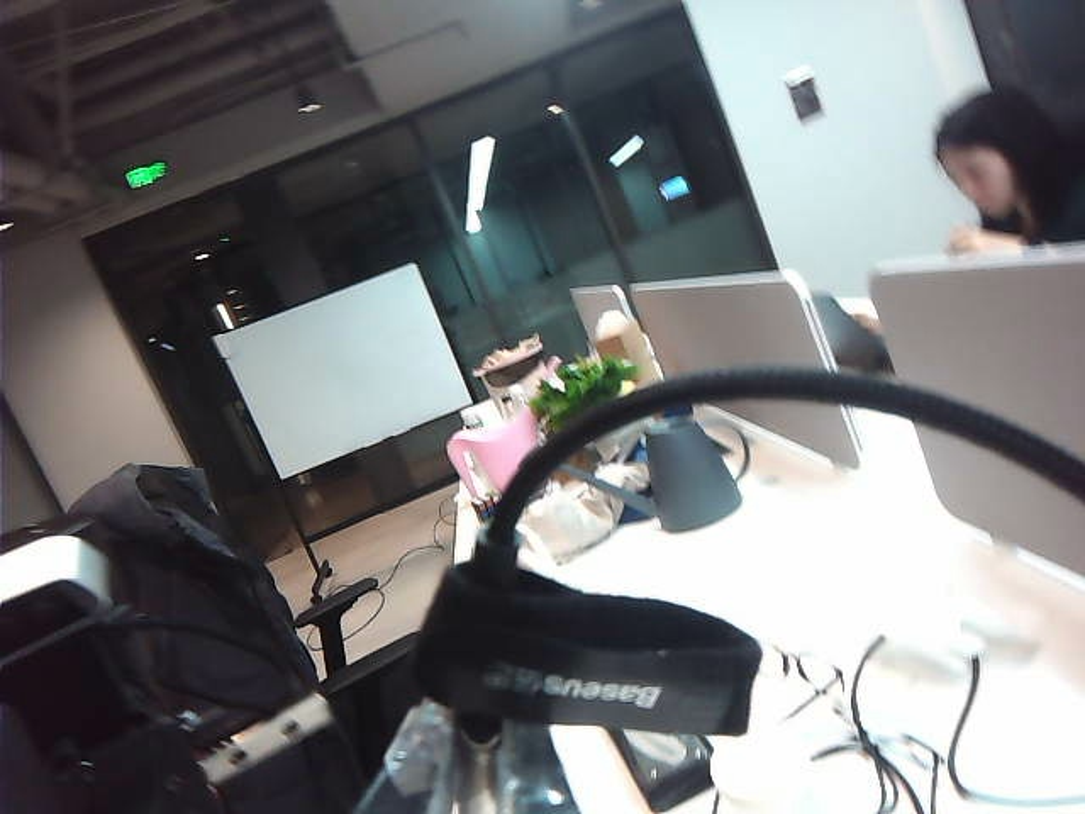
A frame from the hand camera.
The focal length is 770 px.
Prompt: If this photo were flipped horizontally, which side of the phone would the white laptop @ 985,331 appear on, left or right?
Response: left

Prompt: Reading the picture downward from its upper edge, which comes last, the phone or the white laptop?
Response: the phone

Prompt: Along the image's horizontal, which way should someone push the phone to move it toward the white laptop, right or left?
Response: right

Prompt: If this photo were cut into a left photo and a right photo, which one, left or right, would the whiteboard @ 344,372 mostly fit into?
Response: left

